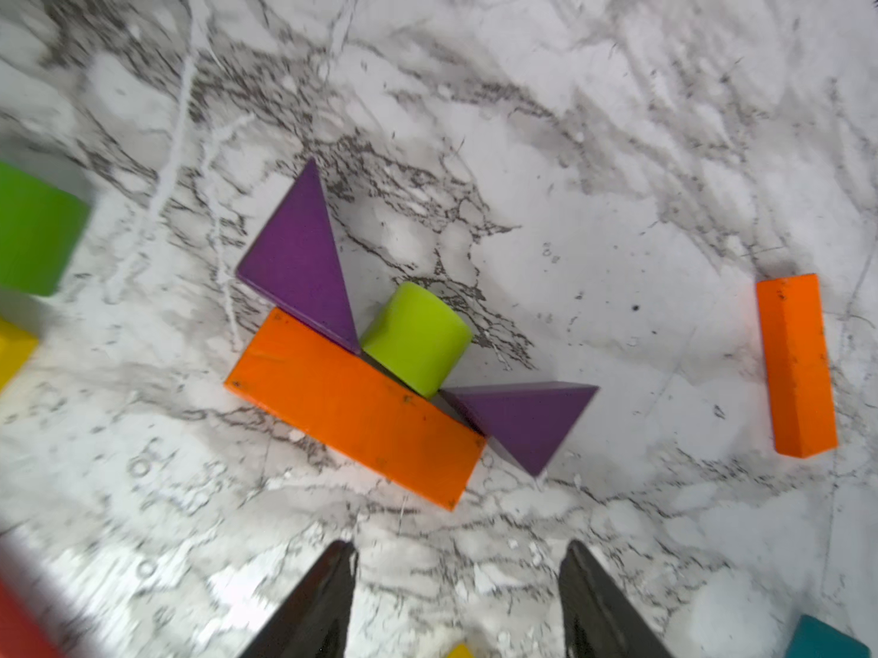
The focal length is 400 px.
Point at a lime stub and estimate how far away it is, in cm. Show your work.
Pixel: (415, 338)
Opposite edges: (380, 312), (454, 366)
Apparent size = √((454 - 380)² + (366 - 312)²) = 92 px
Real size ≈ 3.3 cm
Distance = focal length · real size / apparent size = 400 · 3.3 / 92 = 14.3 cm
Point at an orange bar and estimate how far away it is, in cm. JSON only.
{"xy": [353, 408], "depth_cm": 13.8}
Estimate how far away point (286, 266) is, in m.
0.118
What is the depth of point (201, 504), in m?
0.134
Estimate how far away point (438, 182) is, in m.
0.164
